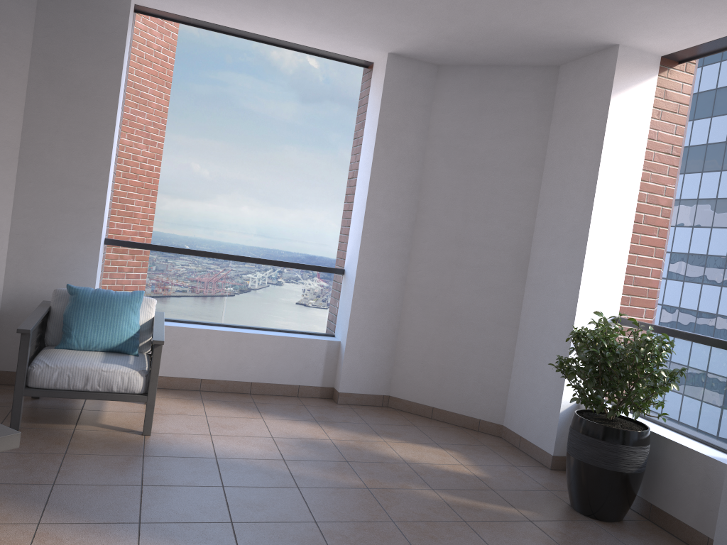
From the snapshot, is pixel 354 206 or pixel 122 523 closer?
pixel 122 523

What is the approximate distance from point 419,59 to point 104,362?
3324 millimetres

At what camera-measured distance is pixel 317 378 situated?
530cm

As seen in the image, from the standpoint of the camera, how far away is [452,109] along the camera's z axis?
5.16 meters

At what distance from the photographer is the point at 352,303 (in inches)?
204

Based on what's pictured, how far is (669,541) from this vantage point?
3.40m

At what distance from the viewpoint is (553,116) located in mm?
4795

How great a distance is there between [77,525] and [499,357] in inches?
128

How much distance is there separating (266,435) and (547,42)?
129 inches

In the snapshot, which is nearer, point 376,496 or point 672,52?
point 376,496

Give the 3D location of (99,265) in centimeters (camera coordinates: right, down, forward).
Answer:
(-195, -5, 464)

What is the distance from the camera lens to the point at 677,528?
3.46m

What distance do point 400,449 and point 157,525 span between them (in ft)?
6.27

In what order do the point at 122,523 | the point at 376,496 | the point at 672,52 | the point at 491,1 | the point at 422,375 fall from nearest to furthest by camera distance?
the point at 122,523 → the point at 376,496 → the point at 491,1 → the point at 672,52 → the point at 422,375

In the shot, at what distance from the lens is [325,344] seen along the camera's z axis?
5300mm

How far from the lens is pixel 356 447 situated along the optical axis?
13.7 feet

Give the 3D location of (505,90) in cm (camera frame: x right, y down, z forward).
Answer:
(112, -144, 497)

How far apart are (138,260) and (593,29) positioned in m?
3.67

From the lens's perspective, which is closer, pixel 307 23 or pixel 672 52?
pixel 672 52

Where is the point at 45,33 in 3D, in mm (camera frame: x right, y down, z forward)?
(-2182, -1637, 4315)

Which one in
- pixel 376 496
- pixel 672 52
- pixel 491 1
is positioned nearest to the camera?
pixel 376 496

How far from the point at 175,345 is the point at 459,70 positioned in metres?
3.17

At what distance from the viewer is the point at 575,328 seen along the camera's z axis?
3847mm
